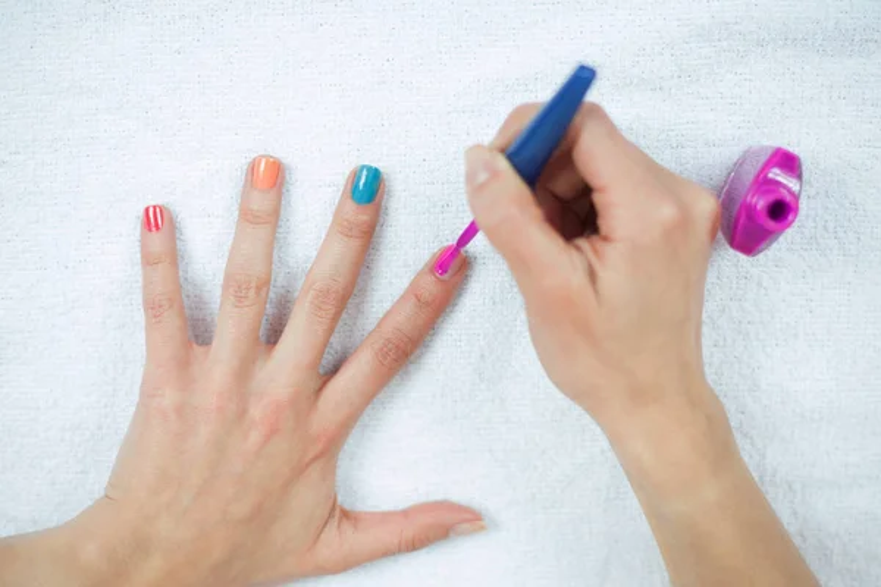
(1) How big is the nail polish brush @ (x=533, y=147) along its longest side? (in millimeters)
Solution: It's about 79 millimetres long.
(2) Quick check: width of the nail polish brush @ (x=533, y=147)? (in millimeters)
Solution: 12 millimetres or so.
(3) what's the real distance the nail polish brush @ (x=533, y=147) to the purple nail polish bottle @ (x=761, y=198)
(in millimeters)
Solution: It's about 96 millimetres.
